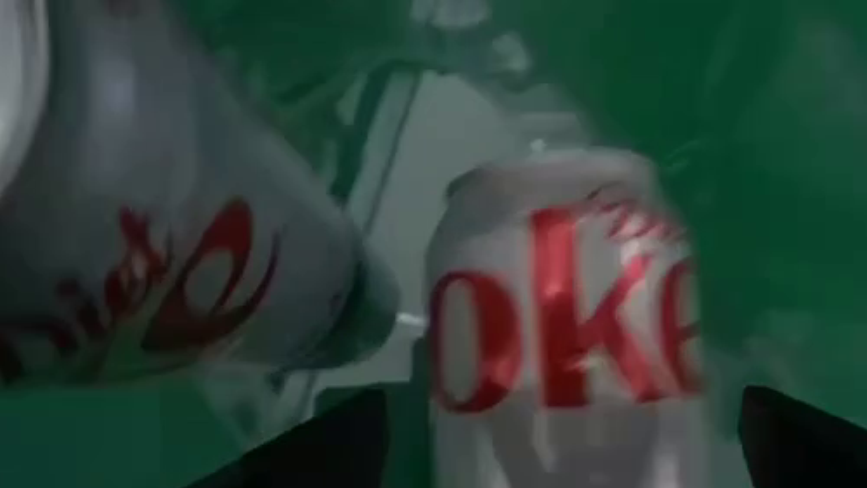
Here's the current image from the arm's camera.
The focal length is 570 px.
From the fingertips, the distance to the can at (567, 375) comes to 0.7 cm.
